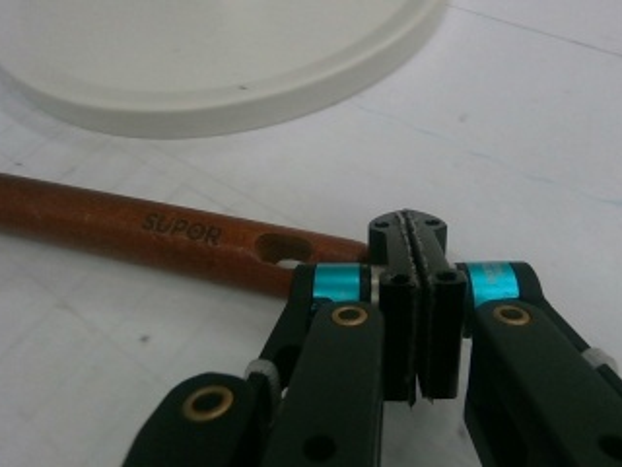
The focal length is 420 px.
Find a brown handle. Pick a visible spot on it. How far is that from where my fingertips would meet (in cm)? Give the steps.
Where the fingertips would meet: pixel (392, 257), depth ~ 11.2 cm
Brown handle: pixel (224, 248), depth ~ 9.8 cm
Ahead = object depth - fingertip depth = 9.8 - 11.2 = -1.4 cm
Right of the fingertips ~ -4.0 cm
Down from the fingertips ~ -0.3 cm
Distance = sqrt(ahead**2 + right**2 + down**2) = sqrt((-1.4)**2 + (-4.0)**2 + (-0.3)**2) = 4.2 cm
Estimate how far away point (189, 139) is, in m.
0.15
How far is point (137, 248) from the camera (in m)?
0.11
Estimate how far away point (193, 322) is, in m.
0.11
